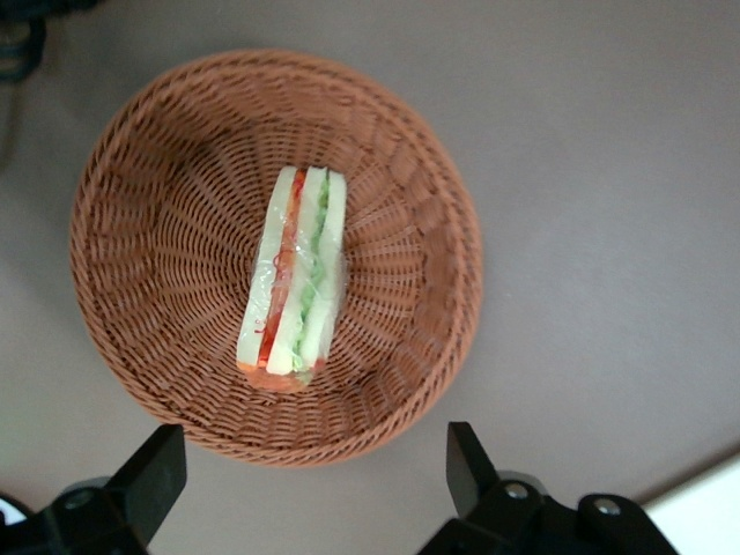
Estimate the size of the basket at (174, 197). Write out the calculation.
Actual size: about 28.8 cm
Opposite edges: (276, 51), (276, 464)
Apparent size = 464 - 51 = 413 px
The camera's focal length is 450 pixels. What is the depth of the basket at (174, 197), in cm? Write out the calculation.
Distance = focal length * actual size / apparent size = 450 * 28.8 / 413 = 31.4 cm
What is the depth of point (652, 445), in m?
0.362
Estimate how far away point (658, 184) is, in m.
0.318
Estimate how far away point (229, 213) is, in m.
0.347
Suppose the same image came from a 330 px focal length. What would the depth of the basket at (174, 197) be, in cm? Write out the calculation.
Distance = focal length * actual size / apparent size = 330 * 28.8 / 413 = 23.0 cm
